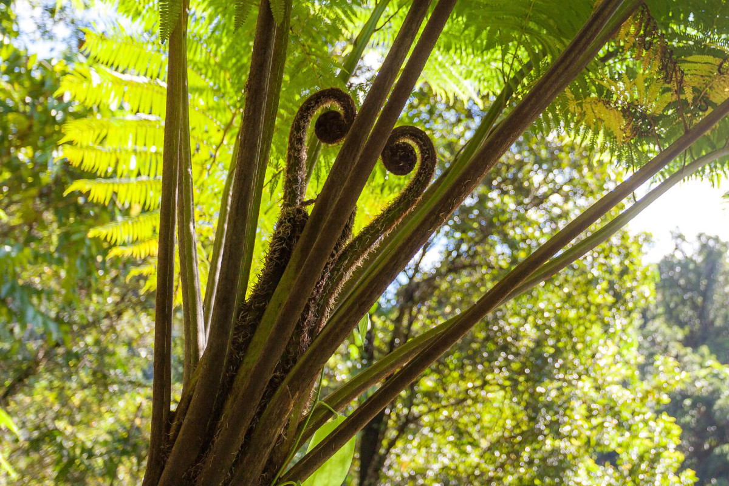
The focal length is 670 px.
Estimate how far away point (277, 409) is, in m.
0.709
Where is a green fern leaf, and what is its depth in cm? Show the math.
Pixel: (121, 190)
Endpoints: (65, 189), (160, 193)
Apparent span = √((160 - 65)² + (193 - 189)²) = 95 px
Real span ≈ 21.2 cm
Distance from the camera = focal length × real span / apparent span = 670 × 21.2 / 95 = 149.5 cm
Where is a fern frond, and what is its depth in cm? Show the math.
Pixel: (113, 161)
Endpoints: (61, 154), (161, 166)
Apparent span = √((161 - 61)² + (166 - 154)²) = 101 px
Real span ≈ 22.3 cm
Distance from the camera = focal length × real span / apparent span = 670 × 22.3 / 101 = 147.9 cm
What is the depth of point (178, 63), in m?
0.823
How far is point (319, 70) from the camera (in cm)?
102.3
